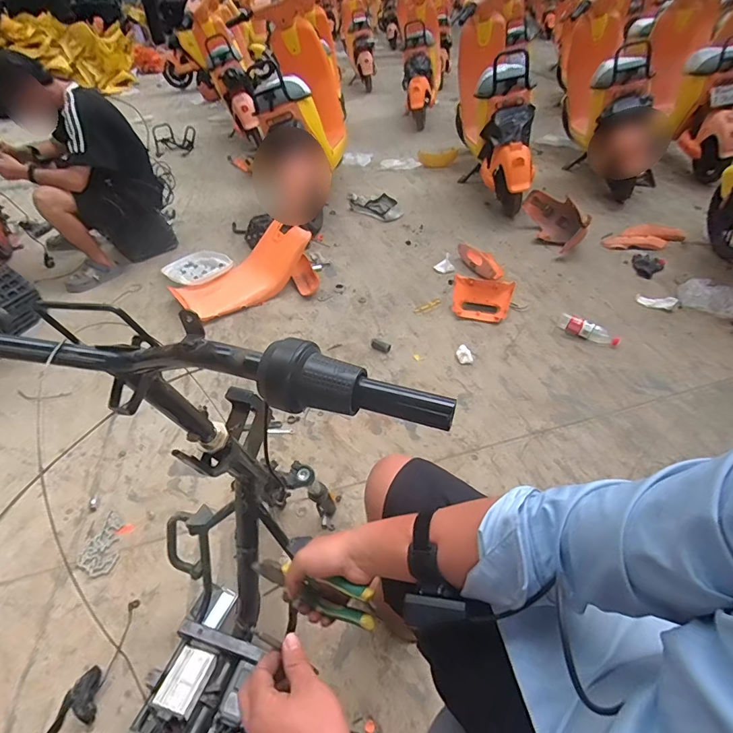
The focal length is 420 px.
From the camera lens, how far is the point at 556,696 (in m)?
0.395

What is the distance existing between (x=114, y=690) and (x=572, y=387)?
147.9 cm

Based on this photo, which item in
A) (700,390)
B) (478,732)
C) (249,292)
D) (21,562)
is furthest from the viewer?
(249,292)

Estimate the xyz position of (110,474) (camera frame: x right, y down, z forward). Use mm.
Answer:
(-748, 316, 1232)

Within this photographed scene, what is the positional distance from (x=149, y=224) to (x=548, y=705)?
2.286m

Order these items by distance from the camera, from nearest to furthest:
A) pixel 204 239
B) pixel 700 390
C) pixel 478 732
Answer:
pixel 478 732 → pixel 700 390 → pixel 204 239

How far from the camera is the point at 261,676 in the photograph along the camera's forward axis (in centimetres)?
40.8

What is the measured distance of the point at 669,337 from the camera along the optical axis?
1637 mm

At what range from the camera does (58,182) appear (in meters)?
1.717

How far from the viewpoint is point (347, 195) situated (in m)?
2.682

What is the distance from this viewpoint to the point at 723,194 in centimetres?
199.5

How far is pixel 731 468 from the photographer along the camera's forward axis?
263 mm

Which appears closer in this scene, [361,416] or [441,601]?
[441,601]

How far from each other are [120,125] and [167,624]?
1982mm

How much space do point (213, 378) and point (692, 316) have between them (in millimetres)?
1910

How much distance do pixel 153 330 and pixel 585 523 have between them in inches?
69.11

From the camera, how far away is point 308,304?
183.7cm

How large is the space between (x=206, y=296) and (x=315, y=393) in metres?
1.687

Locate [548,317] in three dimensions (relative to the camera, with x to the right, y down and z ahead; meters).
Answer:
(0.762, -0.204, 1.762)

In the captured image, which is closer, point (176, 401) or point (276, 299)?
point (176, 401)

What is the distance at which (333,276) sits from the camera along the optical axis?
2.025 meters

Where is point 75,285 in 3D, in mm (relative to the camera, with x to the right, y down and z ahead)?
(-1342, -372, 1944)

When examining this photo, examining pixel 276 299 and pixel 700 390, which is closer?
pixel 700 390
